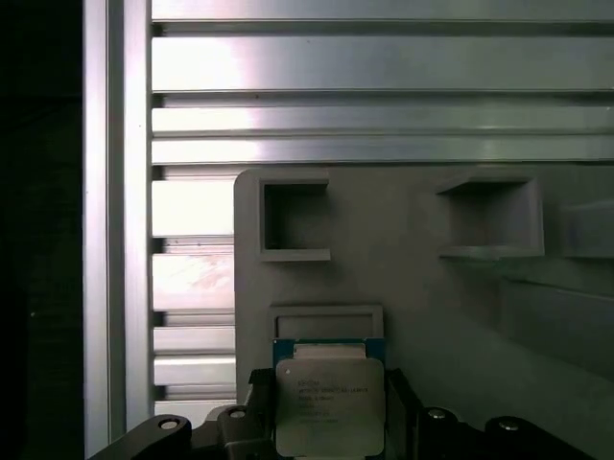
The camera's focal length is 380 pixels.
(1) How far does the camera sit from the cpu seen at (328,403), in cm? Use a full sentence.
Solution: The cpu seen at (328,403) lies at roughly 14.5 cm from the camera.
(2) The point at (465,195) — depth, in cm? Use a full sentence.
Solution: The distance between the lens and the point at (465,195) is 20.2 cm.
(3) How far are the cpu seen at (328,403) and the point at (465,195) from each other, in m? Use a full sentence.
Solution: distance from the cpu seen at (328,403) to the point at (465,195) is roughly 0.128 m
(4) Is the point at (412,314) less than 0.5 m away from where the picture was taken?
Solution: yes
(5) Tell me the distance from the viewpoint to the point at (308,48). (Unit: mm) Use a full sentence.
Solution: From the viewpoint of this photo, the point at (308,48) is 210 mm away.
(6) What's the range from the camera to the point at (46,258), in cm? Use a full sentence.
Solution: The point at (46,258) sits 103.2 cm from the camera.
